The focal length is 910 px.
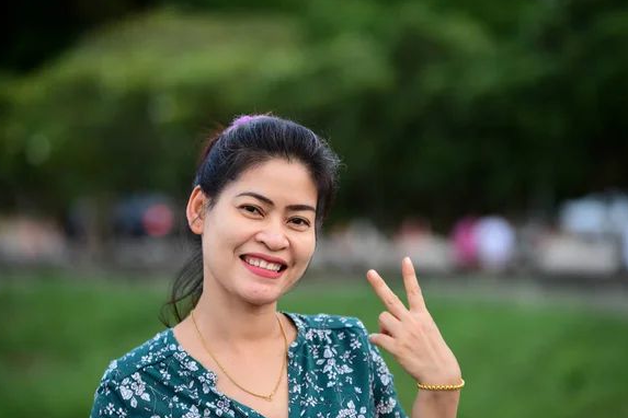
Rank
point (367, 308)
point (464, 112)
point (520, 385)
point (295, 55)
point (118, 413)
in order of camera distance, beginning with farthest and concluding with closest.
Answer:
point (295, 55) > point (464, 112) > point (367, 308) > point (520, 385) > point (118, 413)

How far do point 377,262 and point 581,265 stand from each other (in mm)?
3549

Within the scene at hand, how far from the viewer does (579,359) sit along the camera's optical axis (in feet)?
31.3

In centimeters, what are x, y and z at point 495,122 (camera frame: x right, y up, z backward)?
(308, 148, -1536)

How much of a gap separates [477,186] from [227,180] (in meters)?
15.4

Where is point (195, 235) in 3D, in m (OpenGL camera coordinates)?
(-0.29, -0.07, -2.23)

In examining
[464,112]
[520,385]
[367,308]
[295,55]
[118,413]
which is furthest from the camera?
[295,55]

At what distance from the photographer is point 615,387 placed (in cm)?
890

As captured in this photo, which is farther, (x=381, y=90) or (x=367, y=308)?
(x=381, y=90)

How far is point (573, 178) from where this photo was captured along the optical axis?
50.0 feet

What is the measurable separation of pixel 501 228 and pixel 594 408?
5.56 meters

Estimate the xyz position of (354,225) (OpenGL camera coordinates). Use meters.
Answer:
(0.86, -0.36, -19.23)

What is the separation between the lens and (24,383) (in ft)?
39.0

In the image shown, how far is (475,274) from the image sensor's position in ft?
43.4

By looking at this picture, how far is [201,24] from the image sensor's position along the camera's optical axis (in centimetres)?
2672

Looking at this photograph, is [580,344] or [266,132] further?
[580,344]

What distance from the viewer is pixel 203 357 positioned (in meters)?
2.02

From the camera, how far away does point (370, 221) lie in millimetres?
18650

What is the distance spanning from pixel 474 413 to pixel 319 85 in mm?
9954

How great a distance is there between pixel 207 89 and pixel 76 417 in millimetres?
10326

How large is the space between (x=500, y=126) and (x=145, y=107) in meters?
8.44

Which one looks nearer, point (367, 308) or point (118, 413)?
point (118, 413)

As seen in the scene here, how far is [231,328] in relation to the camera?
207 centimetres
